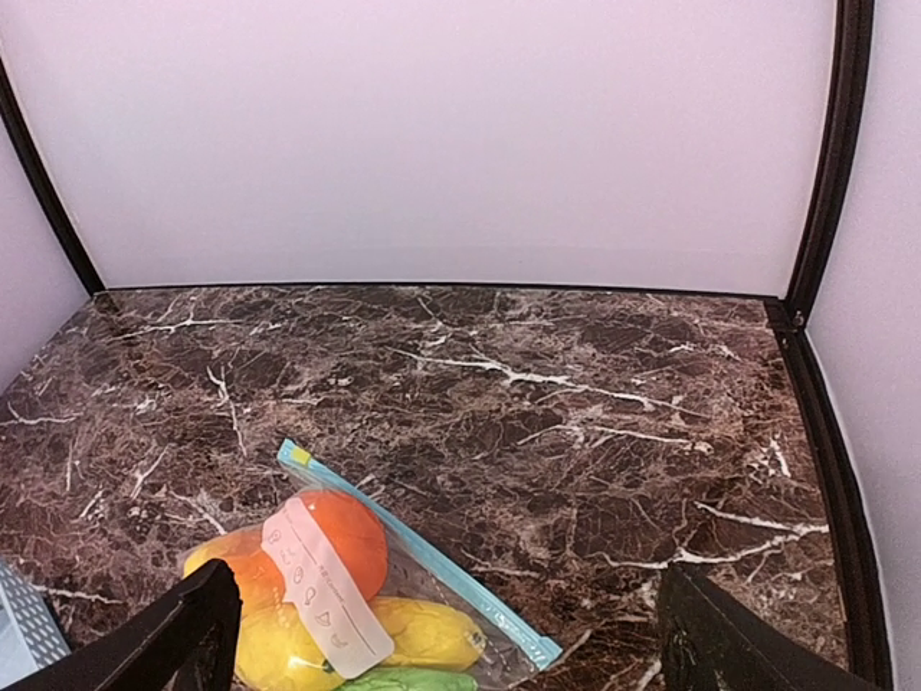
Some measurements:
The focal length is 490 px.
The light blue zipper at column 484, row 605 lies roughly 23.2 cm from the fingertips.
The white label at column 347, row 632 lies roughly 15.3 cm from the fingertips.
